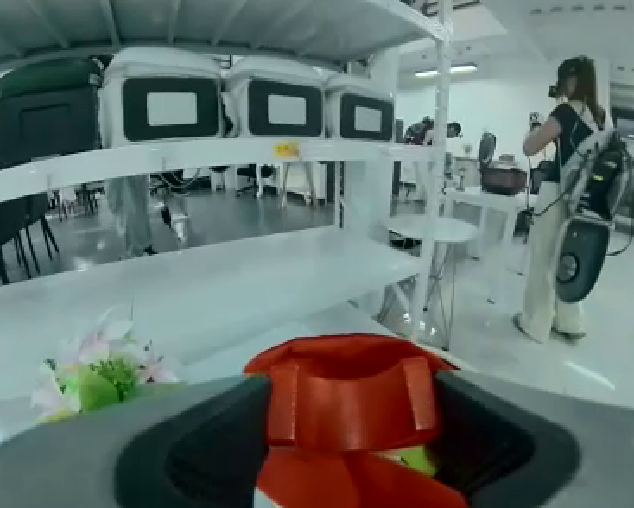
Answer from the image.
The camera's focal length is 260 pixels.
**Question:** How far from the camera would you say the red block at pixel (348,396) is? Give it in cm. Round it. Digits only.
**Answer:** 9

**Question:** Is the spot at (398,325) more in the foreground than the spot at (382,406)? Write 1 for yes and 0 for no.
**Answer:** 0

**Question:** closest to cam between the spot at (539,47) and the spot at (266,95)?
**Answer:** spot at (266,95)

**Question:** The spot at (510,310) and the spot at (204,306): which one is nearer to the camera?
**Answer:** spot at (204,306)

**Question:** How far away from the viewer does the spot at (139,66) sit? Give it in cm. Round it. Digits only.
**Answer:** 46

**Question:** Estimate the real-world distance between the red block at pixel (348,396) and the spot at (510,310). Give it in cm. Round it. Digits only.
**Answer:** 206

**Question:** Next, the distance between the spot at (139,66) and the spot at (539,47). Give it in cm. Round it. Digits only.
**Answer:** 439

